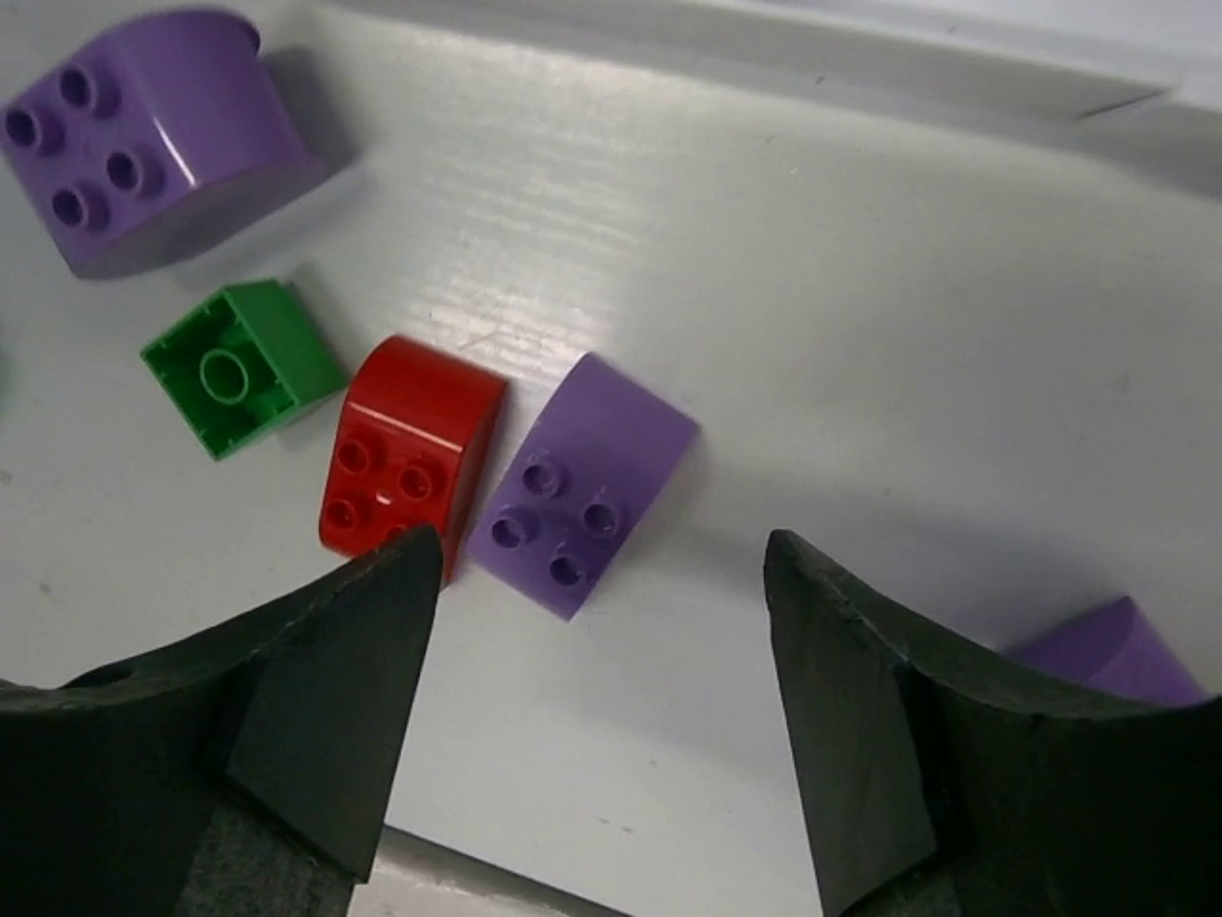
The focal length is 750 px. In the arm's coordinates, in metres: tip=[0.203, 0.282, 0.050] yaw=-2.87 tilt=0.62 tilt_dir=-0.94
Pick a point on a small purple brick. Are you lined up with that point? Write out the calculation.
Small purple brick: pixel (604, 444)
Where the gripper would land if lowered vertically: (632, 501)
Gap right in the image: about -0.007 m
Gap up in the image: about 0.013 m
Image right, in the arm's axes = (cos(yaw), sin(yaw)) = (cos(-2.87), sin(-2.87)) = (-0.963, -0.268)
Image up, in the arm's axes = (-sin(yaw), cos(yaw)) = (0.268, -0.963)
Move = gap right * image right + gap up * image up = -0.007 * (-0.963, -0.268) + 0.013 * (0.268, -0.963) = (0.010, -0.011) m
Target = tip + move = (0.203, 0.282) + (0.010, -0.011) = (0.213, 0.271) m
Length of the move = sqrt(0.010^2 + (-0.011)^2) = 0.015 m
Lined up (within 0.02 m)? 0.015 < 0.02, so yes
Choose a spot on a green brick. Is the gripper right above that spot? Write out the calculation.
Green brick: pixel (243, 363)
Where the gripper would land if lowered vertically: (632, 501)
Gap right in the image: about -0.089 m
Gap up in the image: about 0.030 m
Image right, in the arm's axes = (cos(yaw), sin(yaw)) = (cos(-2.87), sin(-2.87)) = (-0.963, -0.268)
Image up, in the arm's axes = (-sin(yaw), cos(yaw)) = (0.268, -0.963)
Move = gap right * image right + gap up * image up = -0.089 * (-0.963, -0.268) + 0.030 * (0.268, -0.963) = (0.094, -0.005) m
Target = tip + move = (0.203, 0.282) + (0.094, -0.005) = (0.297, 0.277) m
Length of the move = sqrt(0.094^2 + (-0.005)^2) = 0.094 m
Lined up (within 0.02 m)? 0.094 >= 0.02, so no
